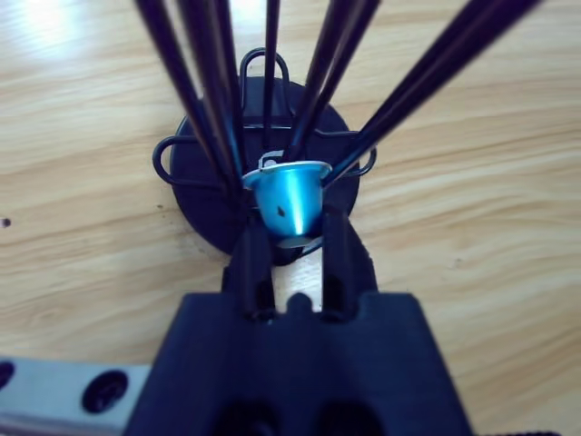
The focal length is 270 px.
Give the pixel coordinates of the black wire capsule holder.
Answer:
(211,205)

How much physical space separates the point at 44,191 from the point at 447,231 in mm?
245

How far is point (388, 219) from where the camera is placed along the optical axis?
6.91 inches

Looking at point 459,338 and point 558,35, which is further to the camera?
point 558,35

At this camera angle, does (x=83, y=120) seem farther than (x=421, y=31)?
No

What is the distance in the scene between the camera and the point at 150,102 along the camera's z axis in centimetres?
15.9

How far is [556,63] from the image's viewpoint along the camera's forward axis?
0.670ft

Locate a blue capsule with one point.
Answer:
[289, 203]

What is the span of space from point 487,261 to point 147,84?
24.5cm

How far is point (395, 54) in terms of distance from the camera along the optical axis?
0.606 feet

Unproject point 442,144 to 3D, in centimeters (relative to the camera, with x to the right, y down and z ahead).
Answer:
(9.9, -5.9, 18.5)

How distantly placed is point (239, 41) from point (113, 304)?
6.88 inches

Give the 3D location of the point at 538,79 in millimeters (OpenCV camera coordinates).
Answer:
(185, -116, 200)

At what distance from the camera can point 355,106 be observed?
178 millimetres

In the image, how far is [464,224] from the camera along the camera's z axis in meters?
0.183

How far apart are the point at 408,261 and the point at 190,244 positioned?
13.7 centimetres

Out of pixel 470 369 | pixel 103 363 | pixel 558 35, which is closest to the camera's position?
pixel 103 363

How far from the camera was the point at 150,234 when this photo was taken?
0.155 metres

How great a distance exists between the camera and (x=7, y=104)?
0.485ft
